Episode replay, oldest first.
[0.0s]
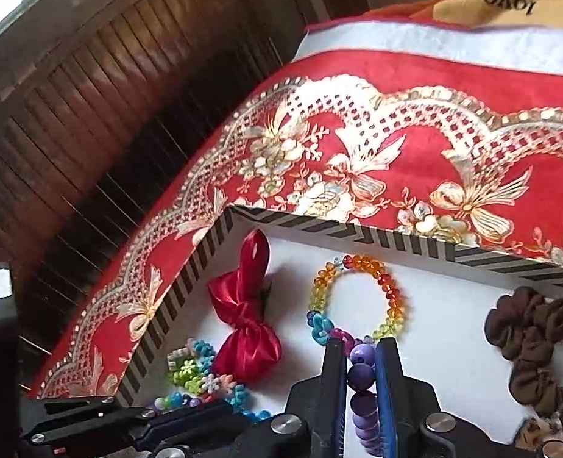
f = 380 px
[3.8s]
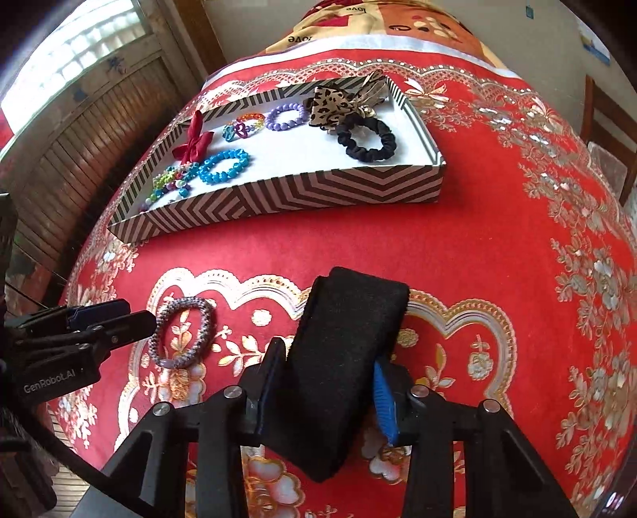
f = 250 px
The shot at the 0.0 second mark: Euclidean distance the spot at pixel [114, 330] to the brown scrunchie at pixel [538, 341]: 35 cm.
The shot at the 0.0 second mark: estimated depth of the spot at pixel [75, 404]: 17 cm.
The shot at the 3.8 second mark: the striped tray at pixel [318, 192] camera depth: 16 cm.
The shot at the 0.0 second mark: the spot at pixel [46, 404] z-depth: 16 cm.
